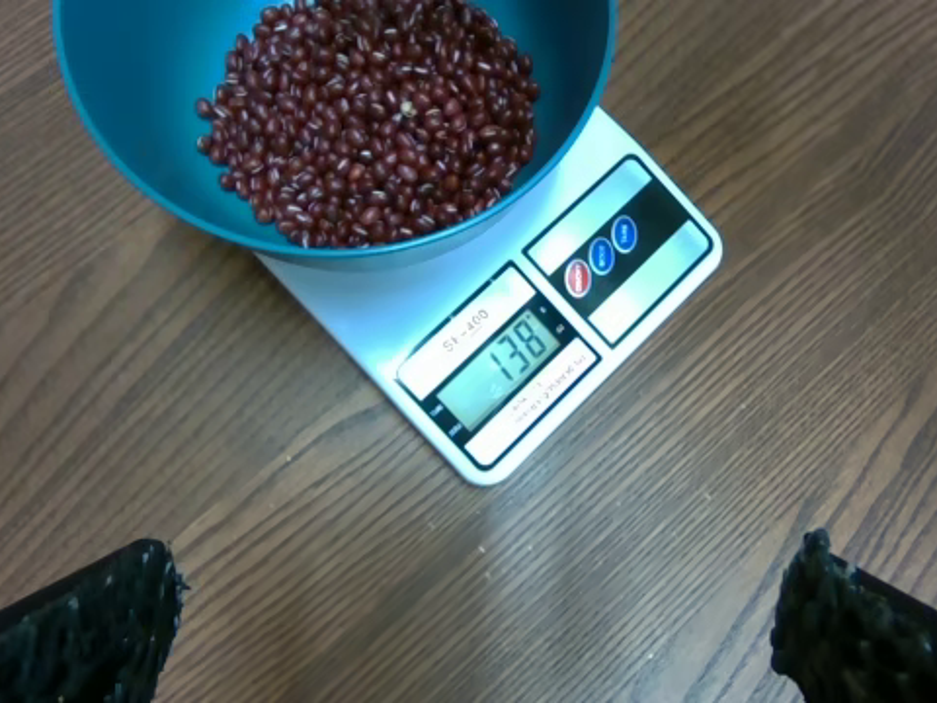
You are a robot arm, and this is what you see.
[request] Which vertical adjustment, up or down in the camera picture, aims the jaws straight at the bowl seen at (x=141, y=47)?
[reply] In the wrist camera image, pointing straight at the bowl requires the gripper to move up.
[request] Give the lateral move that would center the gripper on the bowl. Give it in m. Roughly is fine.
[reply] The side-to-side move that centers the gripper on the bowl is 0.12m to the left.
[request] For the display seen at (x=510, y=360), what's the left/right correction for the gripper in m? Roughly is fine.
[reply] In the left-right direction, the display seen at (x=510, y=360) is displaced from the claw by 0.01m to the right.
